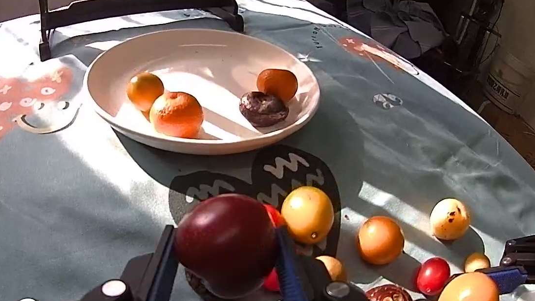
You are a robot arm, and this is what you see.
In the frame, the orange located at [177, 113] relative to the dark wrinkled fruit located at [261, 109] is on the left.
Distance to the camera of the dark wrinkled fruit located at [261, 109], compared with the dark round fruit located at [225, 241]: farther.
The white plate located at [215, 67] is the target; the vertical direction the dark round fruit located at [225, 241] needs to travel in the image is up.
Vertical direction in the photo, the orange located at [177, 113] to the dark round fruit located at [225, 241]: down.
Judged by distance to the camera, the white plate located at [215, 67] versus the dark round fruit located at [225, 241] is farther.
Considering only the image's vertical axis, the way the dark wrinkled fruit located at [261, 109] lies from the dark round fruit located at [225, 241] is up.
